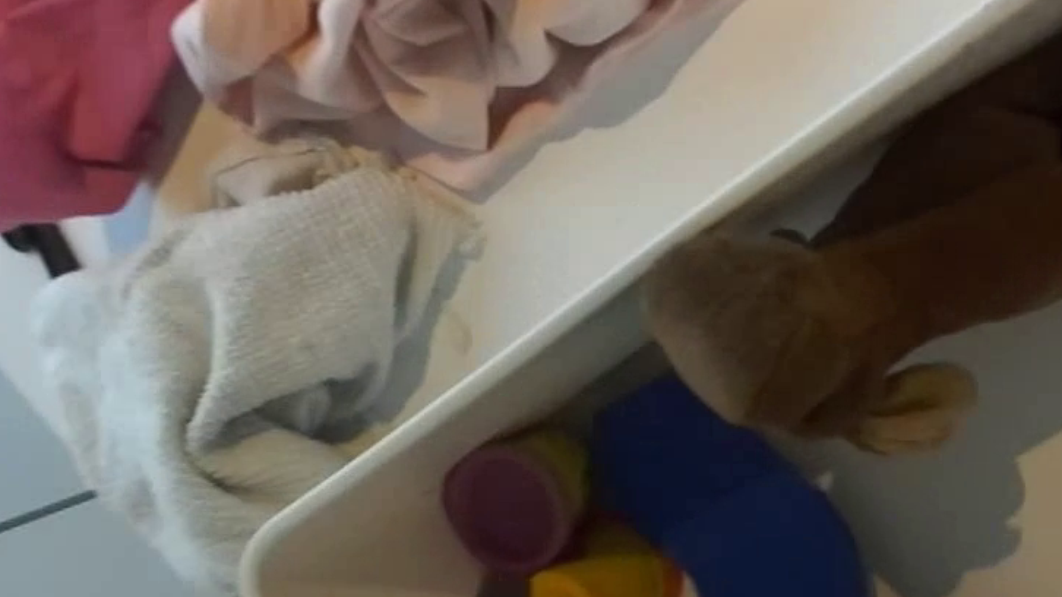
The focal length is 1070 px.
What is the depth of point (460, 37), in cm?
39.0
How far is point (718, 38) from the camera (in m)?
0.392
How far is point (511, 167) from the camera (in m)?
0.434
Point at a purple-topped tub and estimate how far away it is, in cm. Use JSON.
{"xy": [511, 508], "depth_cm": 40.3}
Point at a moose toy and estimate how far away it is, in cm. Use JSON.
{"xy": [983, 218], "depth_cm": 25.7}
